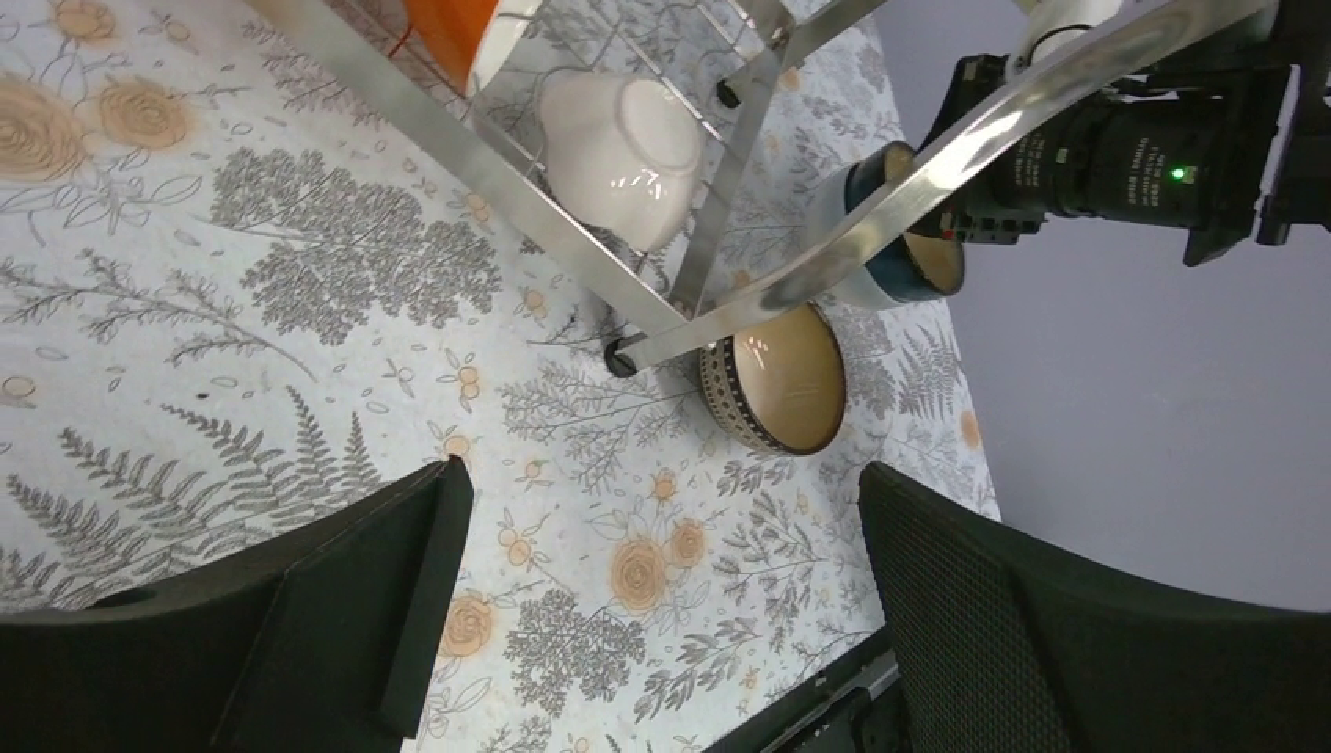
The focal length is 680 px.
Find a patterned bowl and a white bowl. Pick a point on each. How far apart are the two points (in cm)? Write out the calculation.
Patterned bowl: at (774, 369), depth ≈ 45.1 cm
White bowl: at (617, 121), depth ≈ 31.8 cm
Offset in the image plane ≈ 14.8 cm
Depth offset = 45.1 − 31.8 = 13.3 cm
Straight-line distance = √(offset in the image plane² + depth offset²) = √(14.8² + 13.3²) = 19.9 cm
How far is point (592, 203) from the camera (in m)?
0.326
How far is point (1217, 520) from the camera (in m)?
0.643
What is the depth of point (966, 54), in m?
0.747
